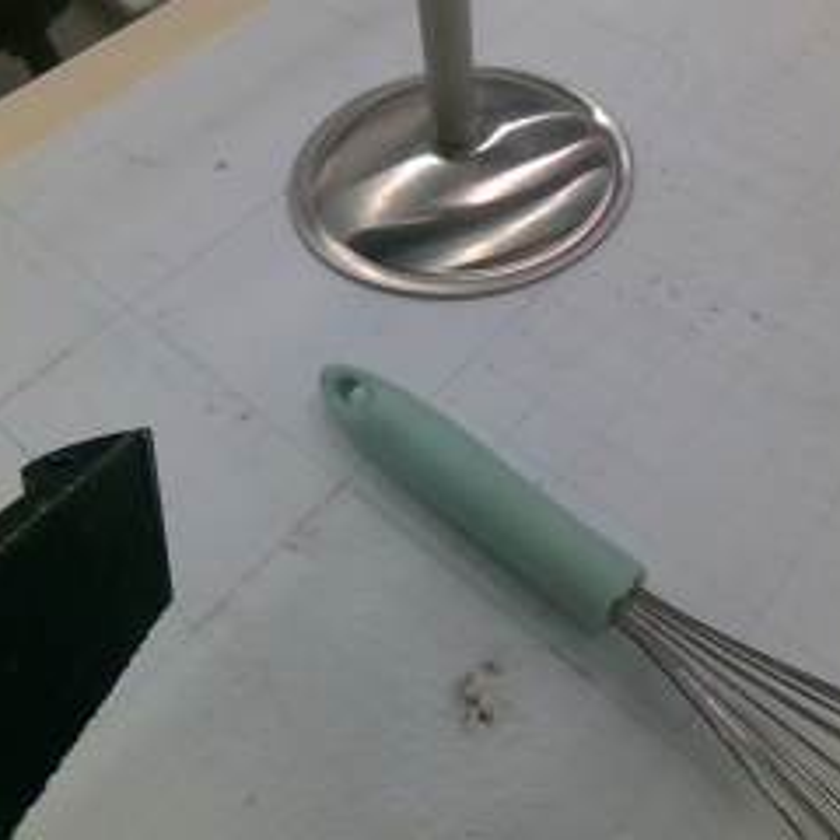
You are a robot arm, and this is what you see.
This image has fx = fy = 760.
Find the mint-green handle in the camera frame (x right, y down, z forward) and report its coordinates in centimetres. -1.0, 0.8, 23.3
